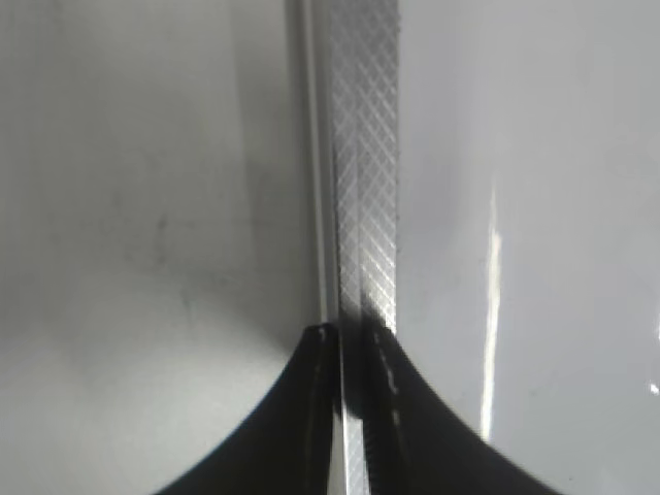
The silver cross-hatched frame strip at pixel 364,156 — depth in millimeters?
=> Approx. 117 millimetres
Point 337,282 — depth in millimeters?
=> Approx. 123 millimetres
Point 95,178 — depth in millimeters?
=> Approx. 102 millimetres
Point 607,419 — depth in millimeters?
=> Approx. 176 millimetres
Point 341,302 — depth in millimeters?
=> Approx. 124 millimetres
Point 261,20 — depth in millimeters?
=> Approx. 105 millimetres
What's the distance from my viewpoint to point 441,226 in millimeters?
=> Approx. 132 millimetres
